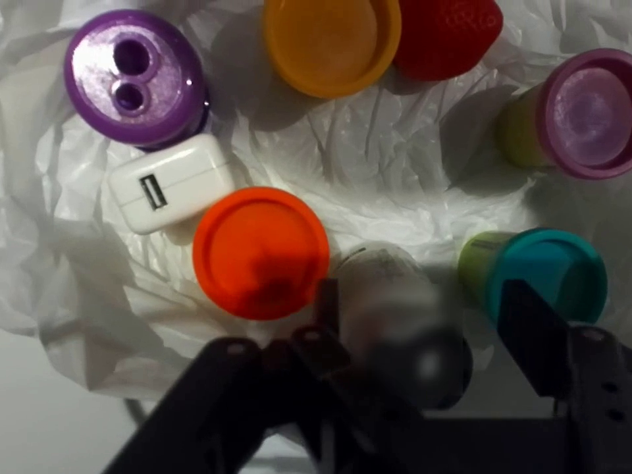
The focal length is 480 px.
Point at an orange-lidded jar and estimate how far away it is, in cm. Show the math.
Location: (332, 40)
Edge pixels: (266, 49), (397, 49)
Apparent size = 397 - 266 = 131 px
True size: about 4.8 cm
Depth = focal length * true size / apparent size = 480 * 4.8 / 131 = 17.6 cm
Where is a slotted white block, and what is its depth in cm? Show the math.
Location: (178, 184)
Edge pixels: (118, 206), (227, 163)
Apparent size = sqrt((227 - 118)^2 + (206 - 163)^2) = 117 px
True size: about 4.4 cm
Depth = focal length * true size / apparent size = 480 * 4.4 / 117 = 18.1 cm
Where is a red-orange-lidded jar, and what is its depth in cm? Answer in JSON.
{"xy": [259, 253], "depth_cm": 18.5}
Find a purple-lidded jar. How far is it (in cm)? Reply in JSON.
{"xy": [598, 111], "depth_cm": 19.6}
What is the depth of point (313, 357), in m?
0.113
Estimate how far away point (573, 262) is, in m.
0.201
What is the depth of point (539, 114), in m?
0.194
